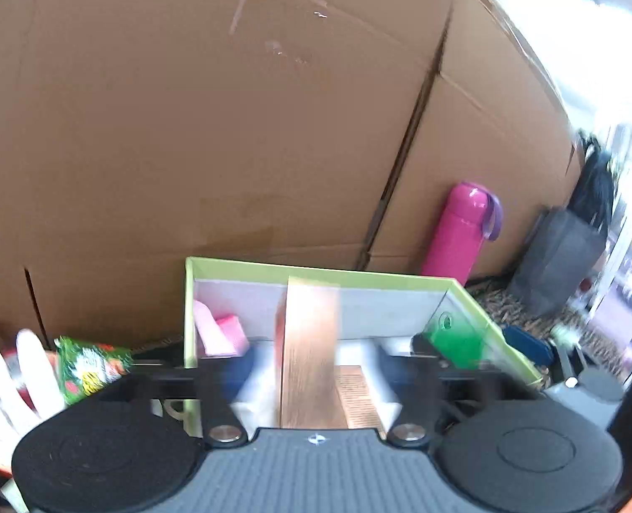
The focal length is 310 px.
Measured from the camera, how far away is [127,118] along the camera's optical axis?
148mm

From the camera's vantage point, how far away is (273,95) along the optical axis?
7.58 inches

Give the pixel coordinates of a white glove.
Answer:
(41, 381)

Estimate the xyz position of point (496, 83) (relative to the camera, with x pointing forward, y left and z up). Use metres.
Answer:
(0.300, -0.224, 0.219)

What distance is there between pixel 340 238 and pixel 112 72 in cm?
24.3

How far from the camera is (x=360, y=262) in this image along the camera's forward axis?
34.4 cm

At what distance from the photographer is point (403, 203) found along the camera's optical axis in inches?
12.90

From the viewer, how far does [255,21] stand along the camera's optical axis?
0.155m

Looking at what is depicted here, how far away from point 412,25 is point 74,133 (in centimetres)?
26.9

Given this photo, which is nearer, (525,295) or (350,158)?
(350,158)

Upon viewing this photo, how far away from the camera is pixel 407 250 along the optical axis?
0.379 m

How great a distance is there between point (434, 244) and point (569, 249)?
1.551 feet

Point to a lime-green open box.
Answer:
(321,273)

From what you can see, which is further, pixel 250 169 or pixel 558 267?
pixel 558 267

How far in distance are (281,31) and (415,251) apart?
30.4 cm

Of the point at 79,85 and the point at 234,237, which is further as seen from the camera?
the point at 234,237

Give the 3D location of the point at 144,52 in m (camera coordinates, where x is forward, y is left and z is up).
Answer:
(0.130, 0.098, 0.118)

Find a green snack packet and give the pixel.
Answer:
(90, 360)

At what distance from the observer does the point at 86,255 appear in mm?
172

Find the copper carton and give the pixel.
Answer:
(310,356)

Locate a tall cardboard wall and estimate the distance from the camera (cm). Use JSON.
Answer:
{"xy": [237, 130], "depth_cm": 19.3}

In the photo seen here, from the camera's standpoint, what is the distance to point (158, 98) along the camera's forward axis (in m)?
0.152
